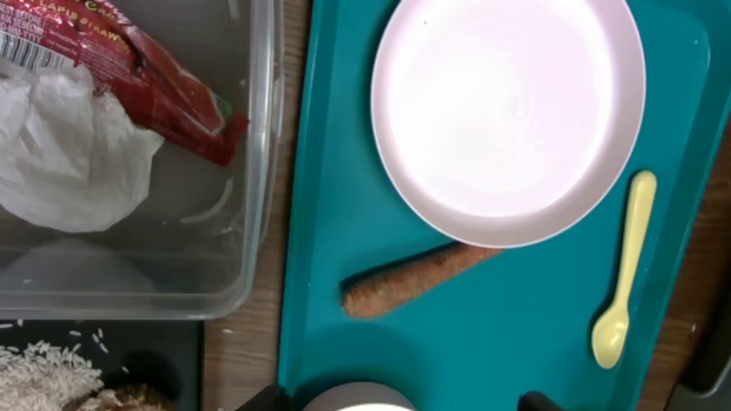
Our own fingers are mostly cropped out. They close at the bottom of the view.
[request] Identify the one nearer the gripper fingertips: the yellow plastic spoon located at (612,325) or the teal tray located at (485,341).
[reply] teal tray
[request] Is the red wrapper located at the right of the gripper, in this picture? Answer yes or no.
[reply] No.
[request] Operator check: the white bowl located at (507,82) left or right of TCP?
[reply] right
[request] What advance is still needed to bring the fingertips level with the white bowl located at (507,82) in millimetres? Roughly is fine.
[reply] 242
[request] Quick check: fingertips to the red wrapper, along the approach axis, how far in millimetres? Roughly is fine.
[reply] 175
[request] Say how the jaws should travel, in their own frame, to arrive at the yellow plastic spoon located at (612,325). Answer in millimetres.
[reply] 168 to the right, 142 down, 228 forward
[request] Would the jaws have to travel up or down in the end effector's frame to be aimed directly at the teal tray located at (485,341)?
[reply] down
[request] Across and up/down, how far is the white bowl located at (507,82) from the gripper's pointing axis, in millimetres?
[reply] 67 to the right, 42 up
